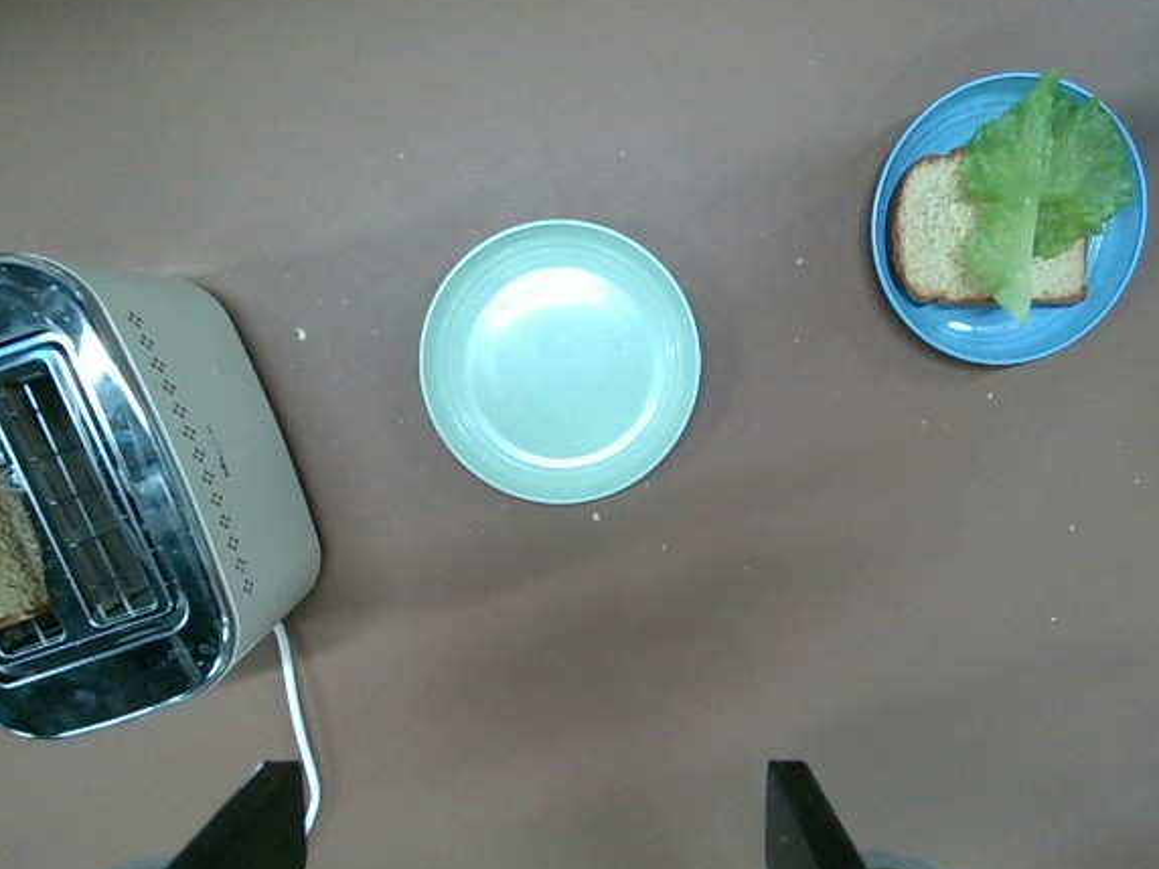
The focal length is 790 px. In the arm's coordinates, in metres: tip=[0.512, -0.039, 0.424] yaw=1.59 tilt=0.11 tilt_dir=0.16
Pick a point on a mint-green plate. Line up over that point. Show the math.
Mint-green plate: pixel (562, 361)
Spot straight below the gripper: (564, 450)
Gap right in the image ≈ 0.001 m
Gap up in the image ≈ 0.065 m
Image right, in the arm's axes = (cos(yaw), sin(yaw)) = (cos(1.59), sin(1.59)) = (-0.019, 1.000)
Image up, in the arm's axes = (-sin(yaw), cos(yaw)) = (-1.000, -0.019)
Move = gap right × image right + gap up × image up = 0.001 × (-0.019, 1.000) + 0.065 × (-1.000, -0.019) = (-0.065, 0.000) m
Target = tip + move = (0.512, -0.039) + (-0.065, 0.000) = (0.447, -0.039) m
Length of the move = √((-0.065)² + 0.000²) = 0.065 m
Lined up to begin with (within 0.02 m)? 0.065 ≥ 0.02, so no
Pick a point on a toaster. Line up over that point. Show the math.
Toaster: pixel (106, 391)
Spot straight below the gripper: (564, 450)
Gap right in the image ≈ -0.227 m
Gap up in the image ≈ 0.065 m
Image right, in the arm's axes = (cos(yaw), sin(yaw)) = (cos(1.59), sin(1.59)) = (-0.019, 1.000)
Image up, in the arm's axes = (-sin(yaw), cos(yaw)) = (-1.000, -0.019)
Move = gap right × image right + gap up × image up = -0.227 × (-0.019, 1.000) + 0.065 × (-1.000, -0.019) = (-0.061, -0.228) m
Target = tip + move = (0.512, -0.039) + (-0.061, -0.228) = (0.451, -0.267) m
Length of the move = √((-0.061)² + (-0.228)²) = 0.236 m
Lined up to begin with (within 0.02 m)? 0.236 ≥ 0.02, so no
